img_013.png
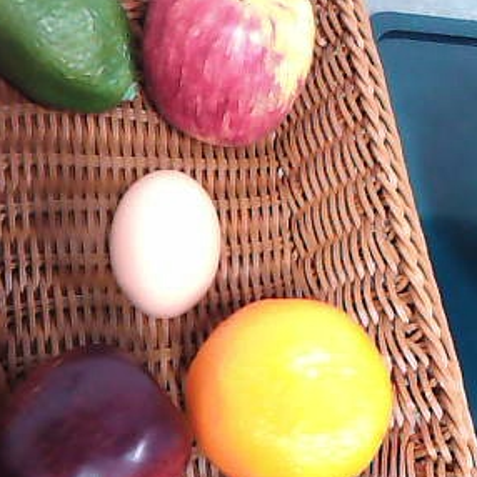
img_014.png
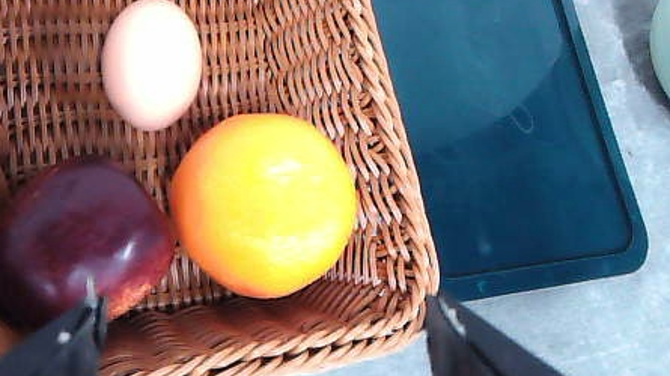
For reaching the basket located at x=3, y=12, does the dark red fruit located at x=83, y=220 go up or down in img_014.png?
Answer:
Up.
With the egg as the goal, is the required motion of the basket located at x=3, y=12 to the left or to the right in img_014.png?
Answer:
Right.
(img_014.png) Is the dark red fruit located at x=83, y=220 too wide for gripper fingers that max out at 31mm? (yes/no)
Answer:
Yes.
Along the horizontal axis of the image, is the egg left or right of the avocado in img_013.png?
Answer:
Right.
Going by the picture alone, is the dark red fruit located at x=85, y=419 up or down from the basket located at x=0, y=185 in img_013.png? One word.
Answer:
Down.
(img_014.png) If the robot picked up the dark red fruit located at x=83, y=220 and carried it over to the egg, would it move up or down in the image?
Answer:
Up.
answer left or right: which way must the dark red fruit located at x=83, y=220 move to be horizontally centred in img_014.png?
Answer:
Right.
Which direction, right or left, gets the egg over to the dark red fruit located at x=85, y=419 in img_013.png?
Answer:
Left.
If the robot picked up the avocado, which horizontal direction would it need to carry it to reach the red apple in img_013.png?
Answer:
Right.
